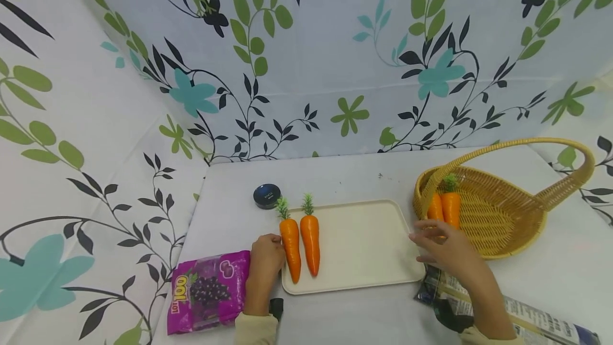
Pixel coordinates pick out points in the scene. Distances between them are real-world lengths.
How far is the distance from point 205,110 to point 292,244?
41.7 cm

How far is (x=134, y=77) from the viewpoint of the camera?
45.6 centimetres

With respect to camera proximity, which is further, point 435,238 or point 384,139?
point 384,139

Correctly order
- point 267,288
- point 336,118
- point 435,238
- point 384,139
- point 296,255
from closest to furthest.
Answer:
point 267,288 < point 435,238 < point 296,255 < point 336,118 < point 384,139

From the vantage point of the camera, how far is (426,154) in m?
0.73

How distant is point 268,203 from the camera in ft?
1.99

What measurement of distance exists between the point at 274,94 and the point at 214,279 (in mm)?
453

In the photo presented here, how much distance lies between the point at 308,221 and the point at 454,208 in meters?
0.35

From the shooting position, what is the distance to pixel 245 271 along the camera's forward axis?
45.1cm

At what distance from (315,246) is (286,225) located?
0.277 ft

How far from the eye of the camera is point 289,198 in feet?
2.08

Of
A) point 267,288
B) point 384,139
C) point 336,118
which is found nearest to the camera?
point 267,288

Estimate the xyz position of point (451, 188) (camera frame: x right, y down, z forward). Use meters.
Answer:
(0.356, 0.045, 0.584)

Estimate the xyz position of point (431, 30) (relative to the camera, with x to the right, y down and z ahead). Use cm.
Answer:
(23.9, -31.1, 45.8)

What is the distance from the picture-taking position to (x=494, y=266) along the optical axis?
19.60 inches

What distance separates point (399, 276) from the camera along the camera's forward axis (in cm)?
47.9

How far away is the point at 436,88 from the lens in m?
0.57

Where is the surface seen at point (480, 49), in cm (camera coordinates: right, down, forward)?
(35.7, -28.8, 48.7)

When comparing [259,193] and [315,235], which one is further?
[259,193]

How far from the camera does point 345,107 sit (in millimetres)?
581

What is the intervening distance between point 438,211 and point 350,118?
33.4 centimetres

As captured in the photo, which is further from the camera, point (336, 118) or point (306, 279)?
point (336, 118)

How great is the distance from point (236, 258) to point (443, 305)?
0.38m
